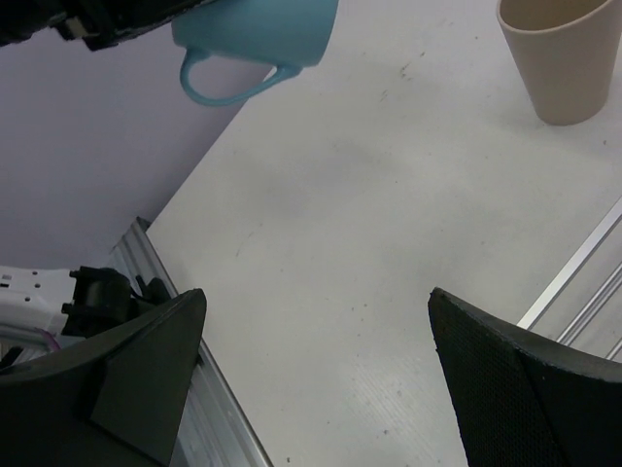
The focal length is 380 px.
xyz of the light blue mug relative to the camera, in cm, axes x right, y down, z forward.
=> [-2.3, -13.4, 24.9]
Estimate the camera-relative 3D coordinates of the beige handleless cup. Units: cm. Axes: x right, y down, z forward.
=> [17.8, -14.5, 27.6]
